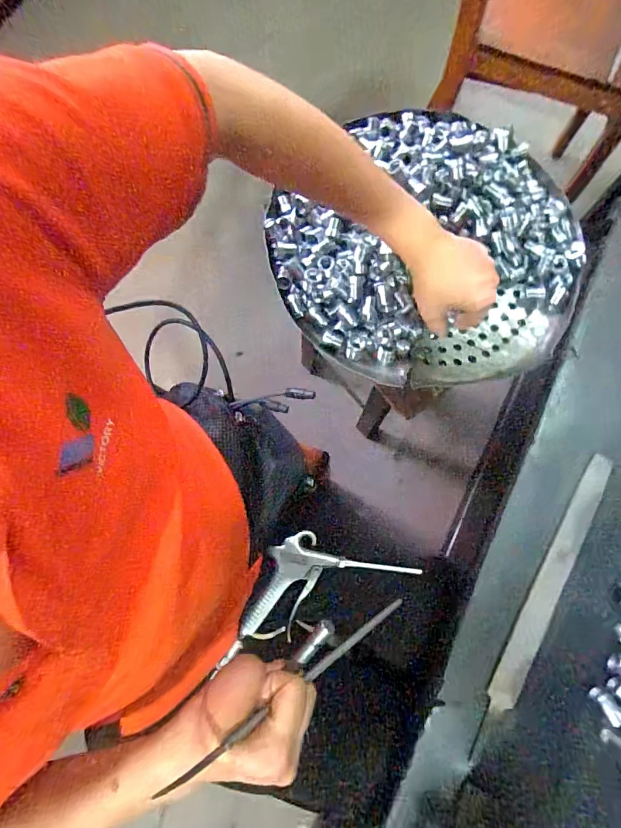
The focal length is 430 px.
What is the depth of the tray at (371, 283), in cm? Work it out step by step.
Endpoints: (265, 248), (586, 248)
True span ≈ 38.3 cm
Apparent span = 586 - 265 = 321 px
Distance = focal length × true span / apparent span = 430 × 38.3 / 321 = 51.3 cm
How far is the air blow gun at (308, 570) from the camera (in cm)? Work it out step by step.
Endpoints: (210, 674), (421, 570)
True span ≈ 25.6 cm
Apparent span = √((421 - 210)² + (674 - 570)²) = 235 px
Distance = focal length × true span / apparent span = 430 × 25.6 / 235 = 46.8 cm
